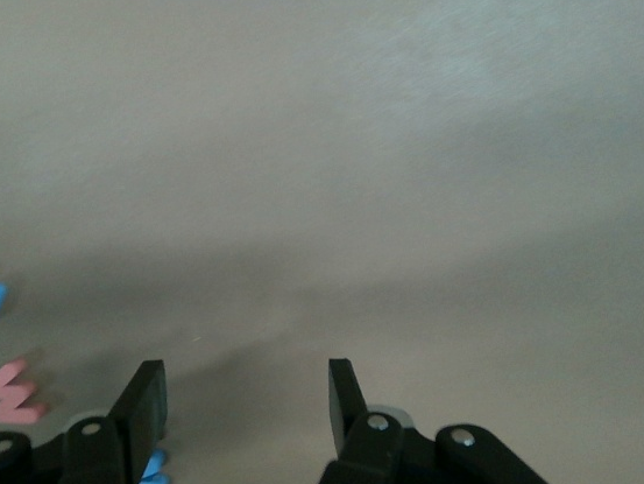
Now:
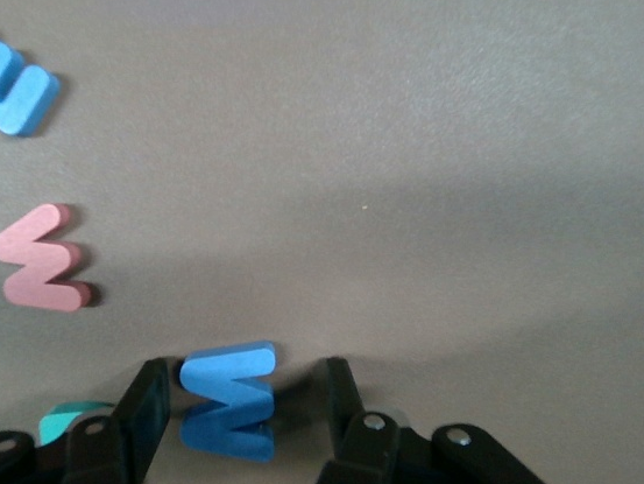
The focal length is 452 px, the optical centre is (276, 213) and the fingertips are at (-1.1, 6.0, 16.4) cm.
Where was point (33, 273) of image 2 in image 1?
[6, 404]
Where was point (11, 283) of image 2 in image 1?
out of view
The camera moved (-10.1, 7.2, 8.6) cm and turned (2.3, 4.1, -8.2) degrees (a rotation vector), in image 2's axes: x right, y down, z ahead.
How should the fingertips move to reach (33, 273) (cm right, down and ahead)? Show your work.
In image 1: (6, 404)
Lens distortion: small
Without the rotation = (6, 404) rotated by (-2.3, -4.1, 8.2) degrees = (-73, 390)
Parallax in y = 390 - 273 = 117 px
Pixels from centre = 390 - 213 = 177 px
Depth = (focal length * move down - pixels from centre * move ahead) / parallax = (452 * 7.2 - 177 * 8.6) / 117 = (3254.4 - 1522.2) / 117 = 1732.2 / 117 = 14.8 cm
Right of the camera = (x - centre x) * depth / focal length = (33 - 276) * 14.8 / 452 = -8.0 cm
Down from the camera = (y - centre y) * depth / focal length = (273 - 213) * 14.8 / 452 = 2.0 cm
Offset = (right, down, depth) - fingertips = (-8.0, 2.0, 14.8) - (-1.1, 6.0, 16.4) = (-6.9, -4.0, -1.6) cm
Between the fingers? no
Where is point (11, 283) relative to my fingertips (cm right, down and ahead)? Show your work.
In image 1: out of view, so can't triangulate
Estimated depth ≈ 14.5 cm
Right of the camera = (x - centre x) * depth / focal length = (11 - 276) * 14.5 / 452 = -8.5 cm
Down from the camera = (y - centre y) * depth / focal length = (283 - 213) * 14.5 / 452 = 2.2 cm
Offset = (right, down, depth) - fingertips = (-8.5, 2.2, 14.5) - (-1.1, 6.0, 16.4) = (-7.4, -3.8, -1.9) cm
Between the fingers? no
